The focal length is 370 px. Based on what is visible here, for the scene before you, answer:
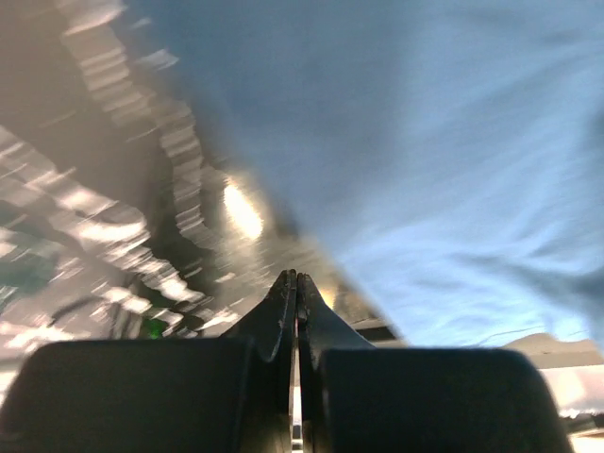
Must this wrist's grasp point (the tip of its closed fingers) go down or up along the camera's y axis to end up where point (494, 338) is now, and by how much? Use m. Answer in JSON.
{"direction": "down", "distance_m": 0.043}

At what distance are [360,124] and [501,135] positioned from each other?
4.0 cm

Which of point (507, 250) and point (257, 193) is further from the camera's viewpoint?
point (507, 250)

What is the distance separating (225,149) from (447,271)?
11.0cm

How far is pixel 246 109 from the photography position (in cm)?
9.5

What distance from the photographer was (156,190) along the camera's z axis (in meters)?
0.125

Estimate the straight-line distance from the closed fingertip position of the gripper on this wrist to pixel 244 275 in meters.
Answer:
0.040

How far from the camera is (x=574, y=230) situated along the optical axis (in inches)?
5.36

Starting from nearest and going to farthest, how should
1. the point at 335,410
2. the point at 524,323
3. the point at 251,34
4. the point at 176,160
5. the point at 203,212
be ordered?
the point at 335,410, the point at 251,34, the point at 176,160, the point at 203,212, the point at 524,323

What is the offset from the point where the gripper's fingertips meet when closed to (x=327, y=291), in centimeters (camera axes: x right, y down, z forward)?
(1.4, 1.2, 3.9)

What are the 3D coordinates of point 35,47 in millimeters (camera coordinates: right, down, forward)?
(-61, -41, 83)

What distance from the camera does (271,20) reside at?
75 millimetres

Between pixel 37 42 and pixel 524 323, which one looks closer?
pixel 37 42

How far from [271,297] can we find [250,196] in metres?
0.037

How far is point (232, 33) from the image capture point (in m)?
0.078

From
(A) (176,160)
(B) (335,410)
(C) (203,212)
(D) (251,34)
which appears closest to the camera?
(B) (335,410)

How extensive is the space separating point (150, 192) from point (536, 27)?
0.384 ft

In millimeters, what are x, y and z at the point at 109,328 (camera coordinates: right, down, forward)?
(-128, 66, 242)

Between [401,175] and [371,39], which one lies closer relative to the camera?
[371,39]

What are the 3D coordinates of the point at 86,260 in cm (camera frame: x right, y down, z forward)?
(-9.8, 1.4, 16.4)

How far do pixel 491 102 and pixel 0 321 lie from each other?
0.941ft

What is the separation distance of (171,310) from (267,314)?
0.455 ft

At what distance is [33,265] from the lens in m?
0.168

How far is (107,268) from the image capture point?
171 millimetres

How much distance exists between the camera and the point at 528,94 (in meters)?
0.091

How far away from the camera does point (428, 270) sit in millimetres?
163

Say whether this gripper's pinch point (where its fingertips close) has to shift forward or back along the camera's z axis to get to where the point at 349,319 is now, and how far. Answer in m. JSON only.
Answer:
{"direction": "forward", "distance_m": 0.071}
